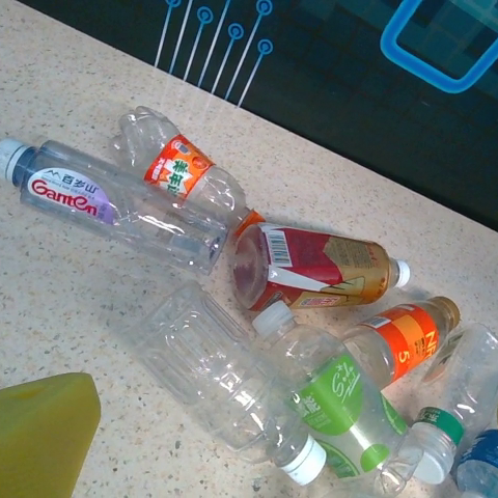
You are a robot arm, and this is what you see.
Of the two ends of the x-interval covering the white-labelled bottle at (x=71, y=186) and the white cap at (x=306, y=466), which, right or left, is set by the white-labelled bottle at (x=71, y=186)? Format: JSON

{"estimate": "left"}

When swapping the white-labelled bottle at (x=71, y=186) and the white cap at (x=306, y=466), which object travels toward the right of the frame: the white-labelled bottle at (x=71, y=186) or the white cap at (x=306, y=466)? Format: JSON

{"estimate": "the white-labelled bottle"}

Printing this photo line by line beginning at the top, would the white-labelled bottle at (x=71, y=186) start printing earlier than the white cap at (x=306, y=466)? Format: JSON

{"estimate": "yes"}

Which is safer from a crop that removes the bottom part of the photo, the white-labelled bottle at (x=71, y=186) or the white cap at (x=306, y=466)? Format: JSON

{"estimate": "the white-labelled bottle"}

